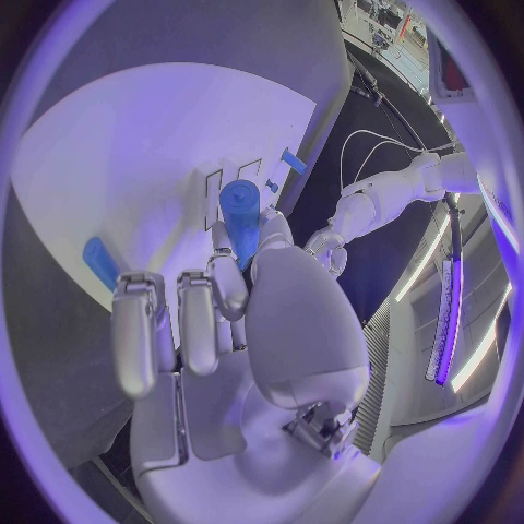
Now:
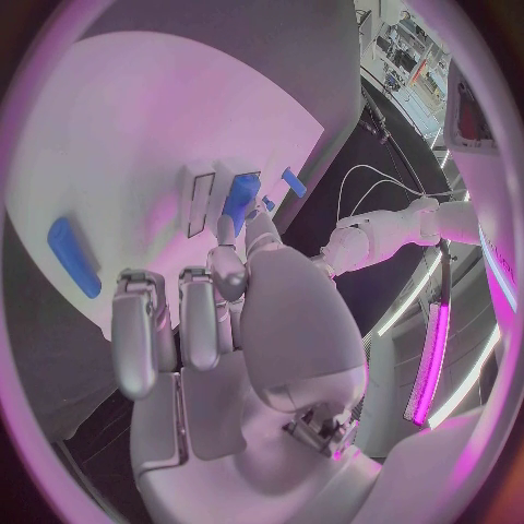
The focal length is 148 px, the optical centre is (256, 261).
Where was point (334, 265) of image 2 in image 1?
[343, 233]
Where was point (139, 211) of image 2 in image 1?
[161, 215]
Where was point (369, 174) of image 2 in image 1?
[368, 138]
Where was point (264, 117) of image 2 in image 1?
[257, 109]
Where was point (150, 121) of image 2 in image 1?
[163, 139]
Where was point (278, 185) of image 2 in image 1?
[279, 166]
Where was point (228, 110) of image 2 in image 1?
[226, 113]
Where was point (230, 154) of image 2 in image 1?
[232, 149]
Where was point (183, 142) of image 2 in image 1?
[192, 149]
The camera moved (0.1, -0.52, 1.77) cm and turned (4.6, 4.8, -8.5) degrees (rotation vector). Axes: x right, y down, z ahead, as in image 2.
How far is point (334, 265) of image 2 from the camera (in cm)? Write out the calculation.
Match in image 1: (343, 233)
Lens distortion: too large to triangulate
Depth ≈ 31.8 cm
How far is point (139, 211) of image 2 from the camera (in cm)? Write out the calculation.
Match in image 1: (161, 215)
Lens distortion: too large to triangulate
Depth ≈ 8.0 cm
